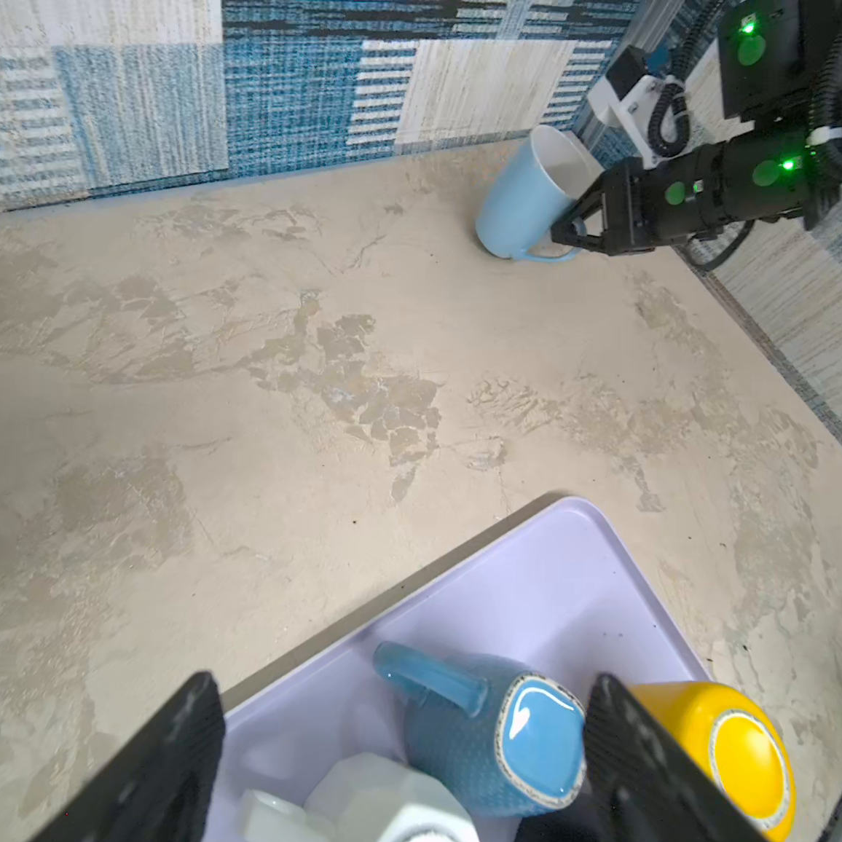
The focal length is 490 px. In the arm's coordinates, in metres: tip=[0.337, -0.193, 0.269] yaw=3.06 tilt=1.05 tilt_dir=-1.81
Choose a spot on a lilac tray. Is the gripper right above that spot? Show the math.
Lilac tray: at (549, 599)
Going straight down, the gripper lands at: (301, 733)
Offset right in the image ≈ 0.180 m
Offset up in the image ≈ 0.085 m
Image right, in the arm's axes = (cos(yaw), sin(yaw)) = (cos(3.06), sin(3.06)) = (-0.997, 0.082)
Image up, in the arm's axes = (-sin(yaw), cos(yaw)) = (-0.082, -0.997)
Move = offset right · image right + offset up · image up = 0.180 · (-0.997, 0.082) + 0.085 · (-0.082, -0.997) = (-0.186, -0.070) m
Target = tip + move = (0.337, -0.193) + (-0.186, -0.070) = (0.151, -0.263) m
Distance to move = √((-0.186)² + (-0.070)²) = 0.199 m
Lined up (within 0.02 m)? 0.199 ≥ 0.02, so no
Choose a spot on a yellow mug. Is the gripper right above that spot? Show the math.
Yellow mug: at (714, 720)
Going straight down, the gripper lands at: (301, 733)
Offset right in the image ≈ 0.219 m
Offset up in the image ≈ 0.005 m
Image right, in the arm's axes = (cos(yaw), sin(yaw)) = (cos(3.06), sin(3.06)) = (-0.997, 0.082)
Image up, in the arm's axes = (-sin(yaw), cos(yaw)) = (-0.082, -0.997)
Move = offset right · image right + offset up · image up = 0.219 · (-0.997, 0.082) + 0.005 · (-0.082, -0.997) = (-0.219, 0.013) m
Target = tip + move = (0.337, -0.193) + (-0.219, 0.013) = (0.118, -0.180) m
Distance to move = √((-0.219)² + 0.013²) = 0.219 m
Lined up (within 0.02 m)? 0.219 ≥ 0.02, so no
